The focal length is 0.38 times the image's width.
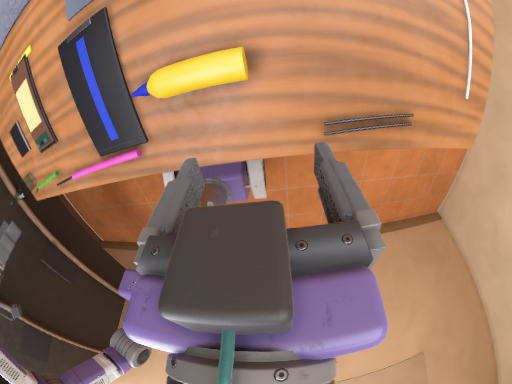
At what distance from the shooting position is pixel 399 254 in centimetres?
143.0

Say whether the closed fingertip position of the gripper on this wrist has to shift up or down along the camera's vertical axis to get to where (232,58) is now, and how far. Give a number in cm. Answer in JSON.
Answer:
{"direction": "up", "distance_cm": 15.4}

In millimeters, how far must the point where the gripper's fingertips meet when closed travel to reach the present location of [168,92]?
205

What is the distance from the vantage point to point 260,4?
192 mm

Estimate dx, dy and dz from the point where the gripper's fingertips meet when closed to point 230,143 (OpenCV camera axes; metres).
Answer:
(-0.048, -0.069, 0.201)

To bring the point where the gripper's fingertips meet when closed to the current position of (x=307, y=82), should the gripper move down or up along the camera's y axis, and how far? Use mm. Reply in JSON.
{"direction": "up", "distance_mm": 157}

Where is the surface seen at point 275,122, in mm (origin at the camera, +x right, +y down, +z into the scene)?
(34, -123, 328)

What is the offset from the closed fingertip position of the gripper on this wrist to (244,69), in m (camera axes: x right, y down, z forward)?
(-0.015, -0.141, 0.068)

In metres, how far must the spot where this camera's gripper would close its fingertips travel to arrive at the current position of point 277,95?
0.198

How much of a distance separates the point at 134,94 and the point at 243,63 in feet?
0.636

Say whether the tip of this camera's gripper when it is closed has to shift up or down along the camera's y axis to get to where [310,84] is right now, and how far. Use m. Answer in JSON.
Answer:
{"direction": "up", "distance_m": 0.154}

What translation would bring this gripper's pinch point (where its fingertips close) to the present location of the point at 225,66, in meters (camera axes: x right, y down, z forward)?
(-0.041, -0.145, 0.064)

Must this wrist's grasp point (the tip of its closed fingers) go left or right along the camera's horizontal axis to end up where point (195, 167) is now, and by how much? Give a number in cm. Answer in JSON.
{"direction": "left", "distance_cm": 4.8}

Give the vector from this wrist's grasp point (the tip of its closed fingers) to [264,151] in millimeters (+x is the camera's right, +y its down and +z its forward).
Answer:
(16, -55, 212)

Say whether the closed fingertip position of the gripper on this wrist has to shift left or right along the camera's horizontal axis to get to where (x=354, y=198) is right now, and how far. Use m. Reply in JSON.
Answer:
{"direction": "right", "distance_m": 0.051}

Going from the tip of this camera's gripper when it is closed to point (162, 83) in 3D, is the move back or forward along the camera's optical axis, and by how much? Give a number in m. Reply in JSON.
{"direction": "forward", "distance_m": 0.076}

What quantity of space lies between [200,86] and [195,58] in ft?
0.145

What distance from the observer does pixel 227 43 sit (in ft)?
0.775

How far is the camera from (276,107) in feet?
1.016

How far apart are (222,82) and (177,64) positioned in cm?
7.5
